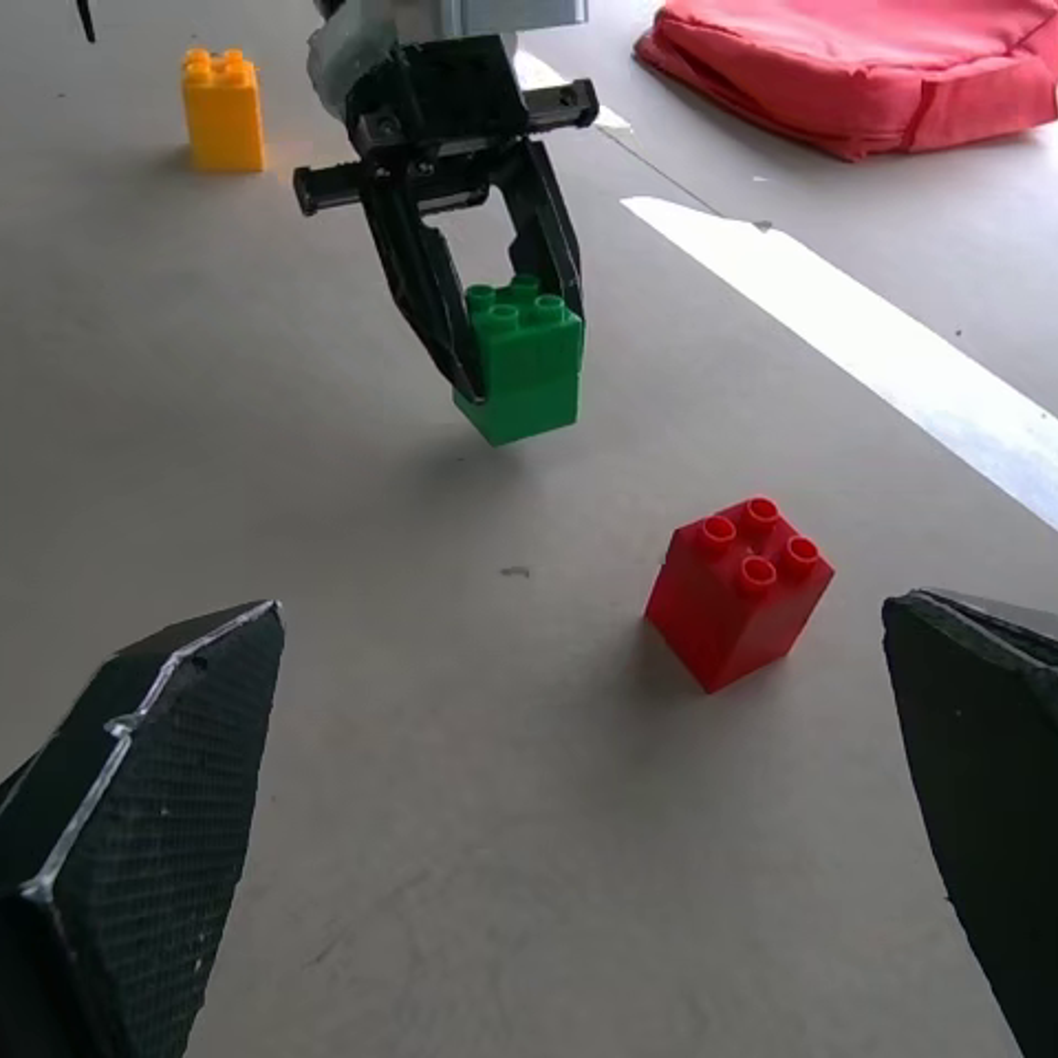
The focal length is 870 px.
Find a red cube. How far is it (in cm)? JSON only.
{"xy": [741, 583], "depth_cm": 20.4}
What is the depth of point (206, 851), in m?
0.077
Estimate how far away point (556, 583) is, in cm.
24.8
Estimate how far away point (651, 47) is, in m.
0.527
